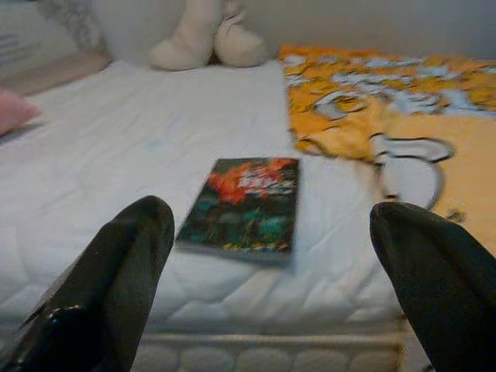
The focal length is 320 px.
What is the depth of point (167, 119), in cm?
73.0
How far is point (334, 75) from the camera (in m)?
0.992
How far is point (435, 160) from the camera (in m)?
0.420
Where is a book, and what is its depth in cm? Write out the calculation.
Pixel: (243, 203)
Edges: (196, 199), (295, 213)
Apparent size = √((295 − 196)² + (213 − 199)²) = 100 px
True size ≈ 13.4 cm
Depth = focal length × true size ÷ apparent size = 320 × 13.4 ÷ 100 = 42.9 cm
